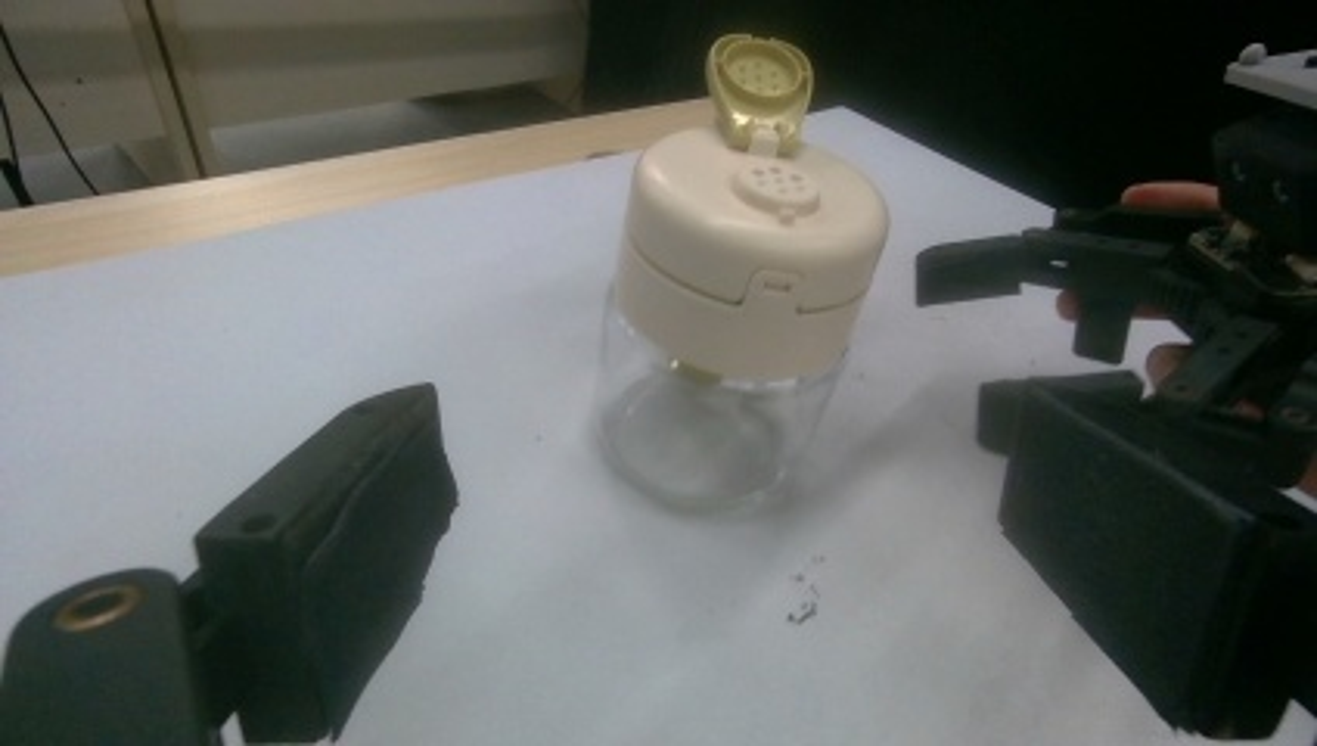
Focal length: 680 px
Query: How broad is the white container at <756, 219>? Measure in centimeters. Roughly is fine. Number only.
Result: 7
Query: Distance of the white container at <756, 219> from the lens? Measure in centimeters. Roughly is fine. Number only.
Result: 18
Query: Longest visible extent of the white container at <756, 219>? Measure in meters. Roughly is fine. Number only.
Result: 0.16
